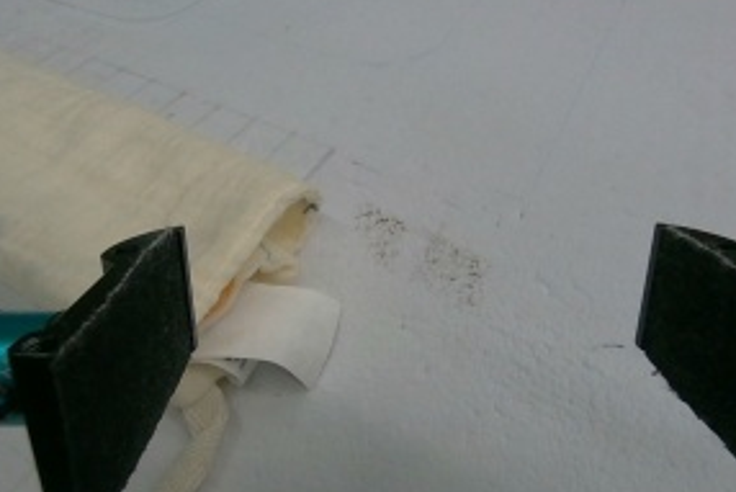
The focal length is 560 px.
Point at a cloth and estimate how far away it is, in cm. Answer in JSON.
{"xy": [6, 158], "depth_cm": 18.7}
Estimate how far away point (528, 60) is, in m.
0.27
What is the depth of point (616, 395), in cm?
15.3
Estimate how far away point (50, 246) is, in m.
0.16
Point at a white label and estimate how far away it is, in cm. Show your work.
Pixel: (271, 338)
Opposite edges: (209, 329), (332, 339)
Size in pixels = sqrt((332 - 209)^2 + (339 - 329)^2) = 123 px
True size ≈ 3.5 cm
Distance from the camera = focal length * true size / size in pixels = 560 * 3.5 / 123 = 15.9 cm
